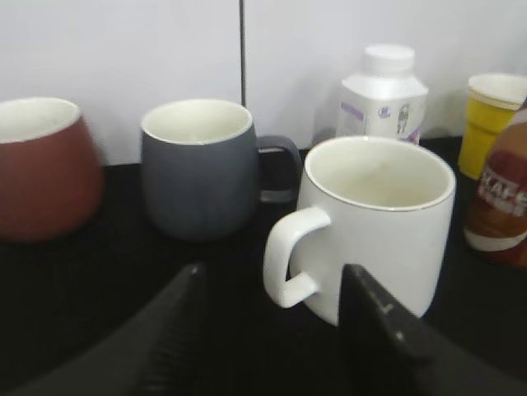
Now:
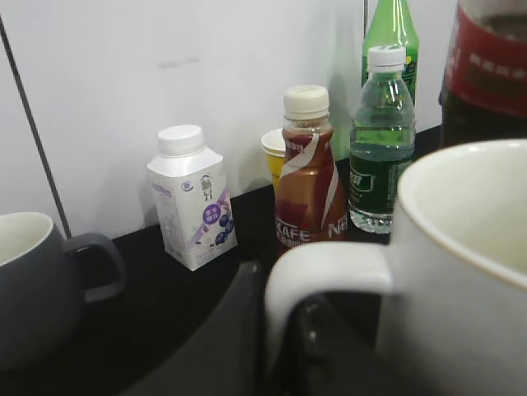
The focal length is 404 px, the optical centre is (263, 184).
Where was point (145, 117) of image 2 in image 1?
[346, 31]
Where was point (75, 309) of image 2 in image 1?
[251, 204]
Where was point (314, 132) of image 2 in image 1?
out of view
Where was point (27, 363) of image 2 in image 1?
[204, 239]
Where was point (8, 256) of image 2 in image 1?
[202, 139]
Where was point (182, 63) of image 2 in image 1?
out of view
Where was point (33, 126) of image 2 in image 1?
[243, 19]
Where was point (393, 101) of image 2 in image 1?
out of view
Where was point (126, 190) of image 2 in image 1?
[305, 105]
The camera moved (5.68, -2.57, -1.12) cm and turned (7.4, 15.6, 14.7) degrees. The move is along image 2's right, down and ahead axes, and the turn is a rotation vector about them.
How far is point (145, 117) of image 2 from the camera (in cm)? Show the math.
In image 1: (346, 31)
Lens distortion: small
Corrected for the turn = (346, 31) rotated by (-7.4, -15.6, -14.7) degrees = (202, 87)
Shift in x = 202 - 145 = 57 px
Pixels from centre = 202 - 263 = -61 px
Depth = (focal length * move right - pixels from centre * move ahead) / shift = (404 * 5.68 - (-61) * (-1.12)) / 57 = (2294.72 - 68.32) / 57 = 2226.4 / 57 = 39.1 cm
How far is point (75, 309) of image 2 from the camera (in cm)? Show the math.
In image 1: (251, 204)
Lens distortion: small
Corrected for the turn = (251, 204) rotated by (-7.4, -15.6, -14.7) degrees = (150, 276)
Shift in x = 150 - 75 = 75 px
Pixels from centre = 150 - 263 = -113 px
Depth = (focal length * move right - pixels from centre * move ahead) / shift = (404 * 5.68 - (-113) * (-1.12)) / 75 = (2294.72 - 126.56) / 75 = 2168.16 / 75 = 28.9 cm
